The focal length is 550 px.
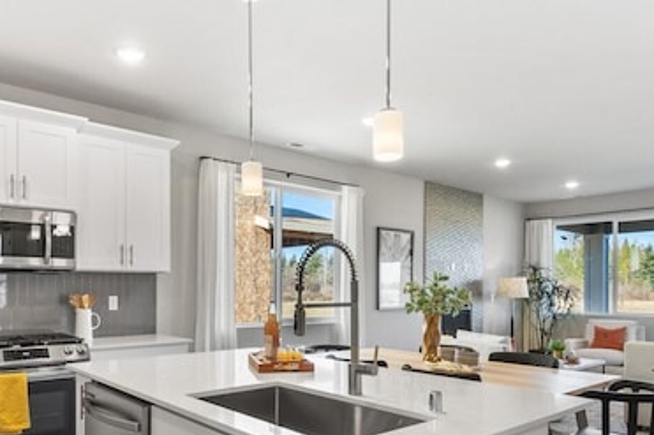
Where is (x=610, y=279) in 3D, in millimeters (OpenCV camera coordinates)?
(4181, 957, 8510)

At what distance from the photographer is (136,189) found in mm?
4077

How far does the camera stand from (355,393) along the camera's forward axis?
185 cm

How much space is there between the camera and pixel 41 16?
2831 mm

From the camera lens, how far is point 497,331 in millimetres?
8565

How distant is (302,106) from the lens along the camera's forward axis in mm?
4324

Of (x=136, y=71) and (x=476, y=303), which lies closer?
(x=136, y=71)

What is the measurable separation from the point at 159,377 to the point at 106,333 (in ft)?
7.36

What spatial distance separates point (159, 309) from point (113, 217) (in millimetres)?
925

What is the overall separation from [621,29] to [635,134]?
248cm

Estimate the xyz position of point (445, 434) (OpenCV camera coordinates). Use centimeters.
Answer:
(31, 57, 142)

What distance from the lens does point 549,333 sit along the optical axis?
8.76 meters

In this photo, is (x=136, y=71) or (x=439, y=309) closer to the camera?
(x=439, y=309)

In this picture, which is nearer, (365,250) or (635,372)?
(635,372)

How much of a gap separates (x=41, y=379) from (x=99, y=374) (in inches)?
49.9

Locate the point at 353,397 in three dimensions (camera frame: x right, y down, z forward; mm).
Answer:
(87, 614, 1822)

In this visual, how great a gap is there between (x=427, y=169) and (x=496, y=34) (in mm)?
3523

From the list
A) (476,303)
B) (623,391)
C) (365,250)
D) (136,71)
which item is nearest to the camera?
(623,391)

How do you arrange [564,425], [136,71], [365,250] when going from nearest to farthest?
[136,71]
[564,425]
[365,250]

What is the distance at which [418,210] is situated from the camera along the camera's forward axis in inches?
283

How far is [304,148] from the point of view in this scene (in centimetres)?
560

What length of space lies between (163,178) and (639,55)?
3.26 m

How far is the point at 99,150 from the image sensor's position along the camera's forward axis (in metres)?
3.90
